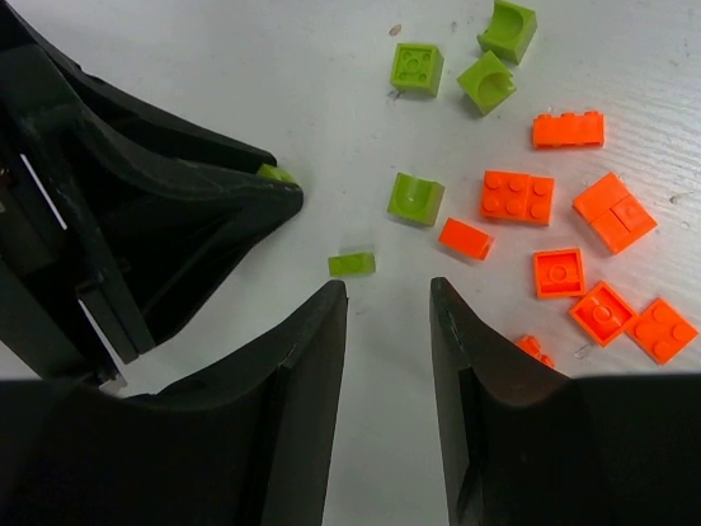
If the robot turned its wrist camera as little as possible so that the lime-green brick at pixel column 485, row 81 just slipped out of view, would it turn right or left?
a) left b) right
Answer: a
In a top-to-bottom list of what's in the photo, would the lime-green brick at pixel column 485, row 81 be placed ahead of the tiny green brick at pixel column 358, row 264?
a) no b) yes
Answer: b
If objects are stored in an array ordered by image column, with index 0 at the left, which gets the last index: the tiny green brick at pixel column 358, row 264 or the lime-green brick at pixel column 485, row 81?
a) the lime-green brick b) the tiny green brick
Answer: a
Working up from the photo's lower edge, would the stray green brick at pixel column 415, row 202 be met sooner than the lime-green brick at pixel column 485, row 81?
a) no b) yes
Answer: b
